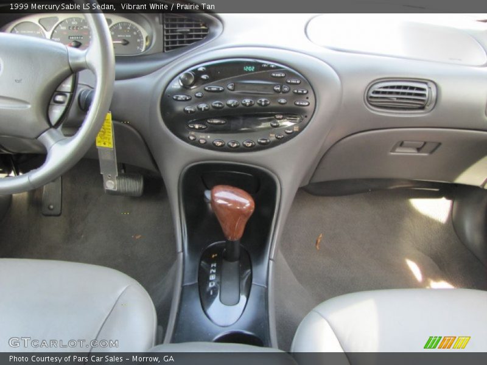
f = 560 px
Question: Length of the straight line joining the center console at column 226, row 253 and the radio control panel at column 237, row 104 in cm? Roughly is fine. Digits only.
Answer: 32

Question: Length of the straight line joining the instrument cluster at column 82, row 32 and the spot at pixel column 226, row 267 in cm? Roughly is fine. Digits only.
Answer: 60

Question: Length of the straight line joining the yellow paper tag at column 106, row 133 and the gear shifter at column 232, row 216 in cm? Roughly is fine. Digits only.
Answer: 31

